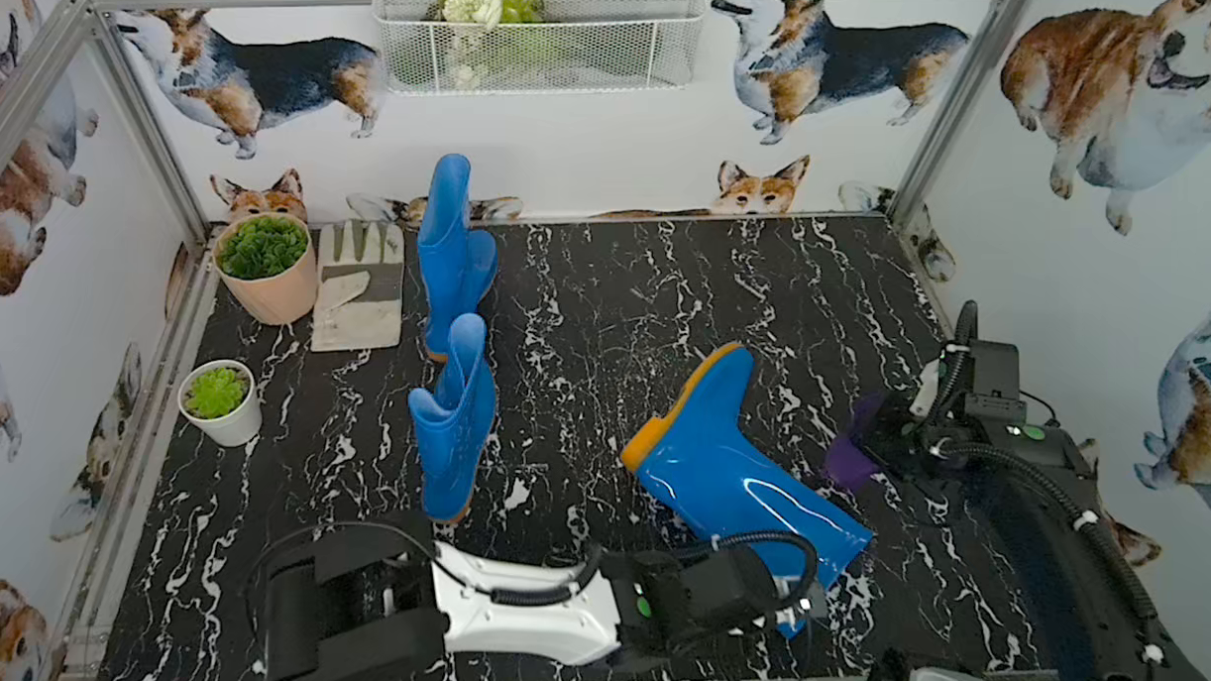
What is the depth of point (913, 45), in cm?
104.4
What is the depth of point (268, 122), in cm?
112.1
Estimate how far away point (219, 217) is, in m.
1.243
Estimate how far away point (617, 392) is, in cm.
103.5
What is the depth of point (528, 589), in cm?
52.3
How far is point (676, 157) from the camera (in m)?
1.195
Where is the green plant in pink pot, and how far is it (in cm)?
(252, 249), 104.0 cm
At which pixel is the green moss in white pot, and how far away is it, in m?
(217, 392), 0.910 m
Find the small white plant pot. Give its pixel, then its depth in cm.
(219, 396), 91.3 cm
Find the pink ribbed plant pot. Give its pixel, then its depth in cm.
(267, 263), 104.3 cm
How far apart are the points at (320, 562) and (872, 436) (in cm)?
56.0
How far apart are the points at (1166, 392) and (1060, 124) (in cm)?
34.6
